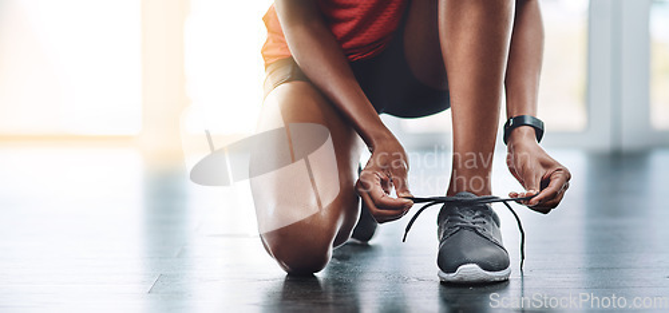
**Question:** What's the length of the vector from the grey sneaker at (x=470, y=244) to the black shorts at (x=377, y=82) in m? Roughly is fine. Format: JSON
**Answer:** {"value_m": 0.4}

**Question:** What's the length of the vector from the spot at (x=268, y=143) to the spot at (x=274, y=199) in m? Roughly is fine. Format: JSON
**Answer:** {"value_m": 0.1}

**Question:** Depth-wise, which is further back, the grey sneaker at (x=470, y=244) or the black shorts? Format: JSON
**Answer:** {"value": "black shorts"}

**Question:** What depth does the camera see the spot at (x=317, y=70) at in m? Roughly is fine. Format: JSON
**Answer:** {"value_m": 1.7}

